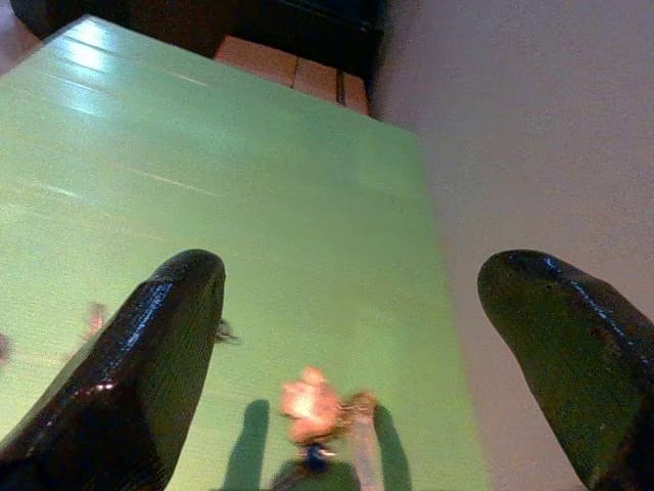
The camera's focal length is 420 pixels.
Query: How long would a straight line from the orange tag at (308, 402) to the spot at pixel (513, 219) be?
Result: 19.2 cm
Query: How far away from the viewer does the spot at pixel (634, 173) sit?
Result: 21.4 cm
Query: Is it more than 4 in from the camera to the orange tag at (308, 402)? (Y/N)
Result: Y
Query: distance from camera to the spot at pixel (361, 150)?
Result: 48.5 cm
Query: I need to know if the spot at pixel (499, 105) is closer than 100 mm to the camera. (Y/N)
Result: N
